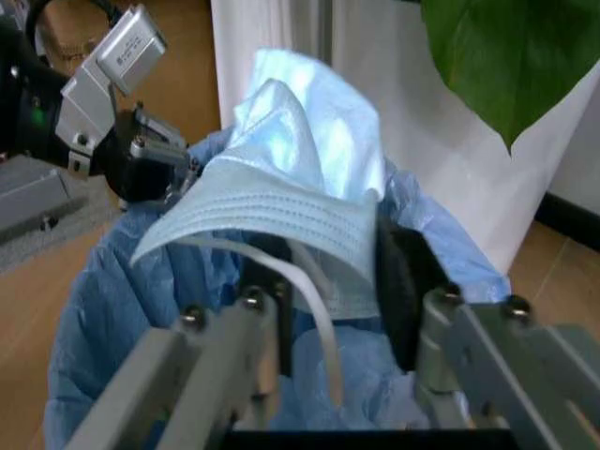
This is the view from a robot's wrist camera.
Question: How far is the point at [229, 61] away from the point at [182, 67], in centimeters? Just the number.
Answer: 17.6

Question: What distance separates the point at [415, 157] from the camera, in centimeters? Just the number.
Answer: 38.8

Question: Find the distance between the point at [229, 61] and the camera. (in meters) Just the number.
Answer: 0.668

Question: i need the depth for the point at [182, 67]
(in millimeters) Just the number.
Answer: 767

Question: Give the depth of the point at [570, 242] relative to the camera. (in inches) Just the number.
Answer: 27.4

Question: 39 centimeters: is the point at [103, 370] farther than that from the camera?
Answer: No.

